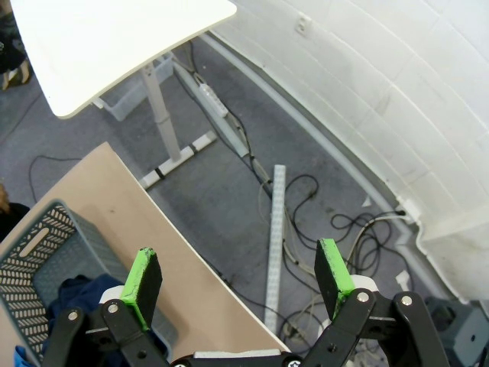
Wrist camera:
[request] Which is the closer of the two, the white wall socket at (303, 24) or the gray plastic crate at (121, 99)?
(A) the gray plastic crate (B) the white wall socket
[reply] B
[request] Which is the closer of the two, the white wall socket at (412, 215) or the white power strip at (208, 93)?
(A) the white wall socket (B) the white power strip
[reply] A
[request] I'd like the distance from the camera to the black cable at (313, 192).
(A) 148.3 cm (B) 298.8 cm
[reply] A
